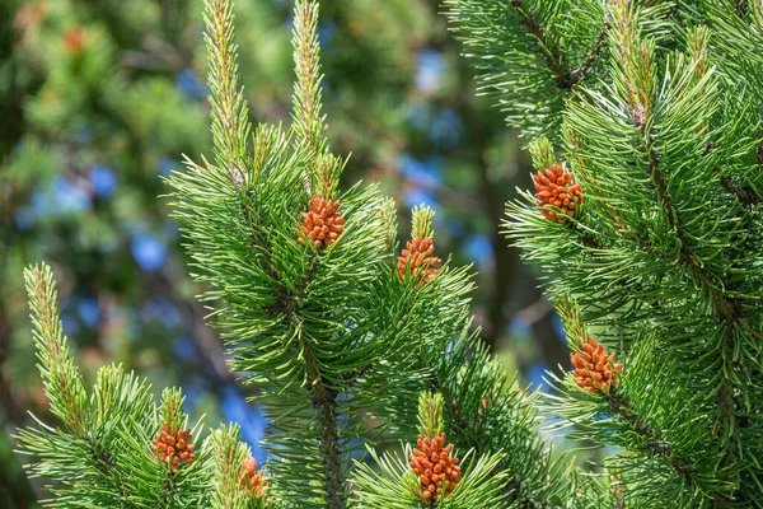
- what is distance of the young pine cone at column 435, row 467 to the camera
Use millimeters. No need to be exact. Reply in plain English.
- The depth is 854 millimeters.
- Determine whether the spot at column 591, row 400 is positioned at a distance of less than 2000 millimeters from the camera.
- Yes
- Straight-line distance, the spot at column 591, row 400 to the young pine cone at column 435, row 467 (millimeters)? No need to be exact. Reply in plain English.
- About 131 millimeters apart.
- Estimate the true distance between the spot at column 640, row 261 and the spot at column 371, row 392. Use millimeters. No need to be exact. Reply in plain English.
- I get 192 millimeters.
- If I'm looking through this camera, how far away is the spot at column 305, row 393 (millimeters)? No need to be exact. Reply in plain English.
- 915 millimeters.
